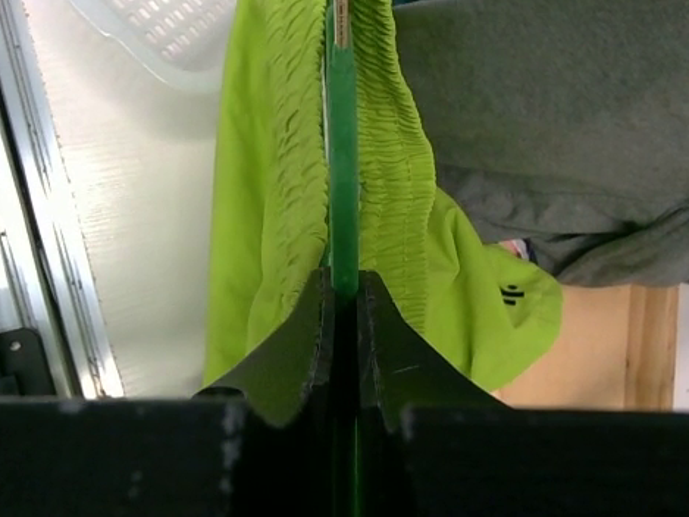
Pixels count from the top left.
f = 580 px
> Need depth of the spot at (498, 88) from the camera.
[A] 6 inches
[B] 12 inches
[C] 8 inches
[B]
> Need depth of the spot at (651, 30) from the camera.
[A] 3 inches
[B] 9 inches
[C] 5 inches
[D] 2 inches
[B]
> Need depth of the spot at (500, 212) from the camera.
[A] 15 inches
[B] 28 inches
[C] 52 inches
[A]
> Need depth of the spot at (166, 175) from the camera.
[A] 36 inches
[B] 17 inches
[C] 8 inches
[B]
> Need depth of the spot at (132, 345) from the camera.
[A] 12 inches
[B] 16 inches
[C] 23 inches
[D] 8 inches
[B]
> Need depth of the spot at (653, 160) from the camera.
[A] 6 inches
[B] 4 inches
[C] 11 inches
[C]
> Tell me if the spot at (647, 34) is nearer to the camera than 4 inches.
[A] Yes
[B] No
[B]
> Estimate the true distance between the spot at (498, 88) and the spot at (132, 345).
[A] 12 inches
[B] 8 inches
[A]
